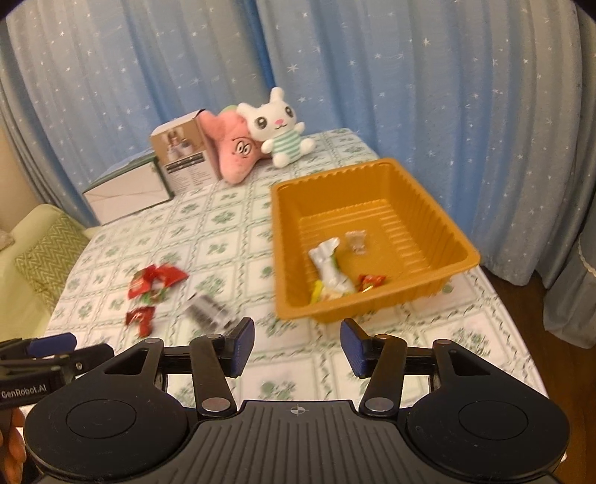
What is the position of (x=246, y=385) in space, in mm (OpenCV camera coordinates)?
(-53, 137, 273)

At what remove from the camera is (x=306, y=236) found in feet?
1.413

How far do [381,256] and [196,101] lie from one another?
822mm

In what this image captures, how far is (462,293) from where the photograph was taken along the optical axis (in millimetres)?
286

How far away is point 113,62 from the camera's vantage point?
0.661 metres

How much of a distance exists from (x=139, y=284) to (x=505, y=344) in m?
0.512

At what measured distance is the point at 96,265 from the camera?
0.535 meters

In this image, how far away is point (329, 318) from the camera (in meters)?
0.297

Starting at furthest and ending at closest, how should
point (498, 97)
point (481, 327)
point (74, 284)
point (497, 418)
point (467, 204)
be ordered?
point (467, 204) → point (498, 97) → point (74, 284) → point (481, 327) → point (497, 418)

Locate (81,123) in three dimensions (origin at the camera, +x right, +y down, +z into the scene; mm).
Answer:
(-968, -604, 866)

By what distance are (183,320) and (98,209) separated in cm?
55.7

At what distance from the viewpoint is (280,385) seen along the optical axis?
0.267 meters

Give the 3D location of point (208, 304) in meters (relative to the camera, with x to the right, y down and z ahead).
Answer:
(-0.114, 0.060, 0.345)

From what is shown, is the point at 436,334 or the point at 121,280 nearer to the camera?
the point at 436,334

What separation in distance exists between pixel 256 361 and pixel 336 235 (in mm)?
220

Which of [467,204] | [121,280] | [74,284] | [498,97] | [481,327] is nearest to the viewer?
[481,327]

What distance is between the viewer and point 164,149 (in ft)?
1.971

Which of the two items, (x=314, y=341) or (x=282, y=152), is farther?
(x=282, y=152)

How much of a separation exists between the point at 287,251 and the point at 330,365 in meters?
0.145

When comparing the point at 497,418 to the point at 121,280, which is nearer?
the point at 497,418

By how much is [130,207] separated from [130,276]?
0.966 ft

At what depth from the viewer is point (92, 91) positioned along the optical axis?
750mm

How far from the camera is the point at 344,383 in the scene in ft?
0.830
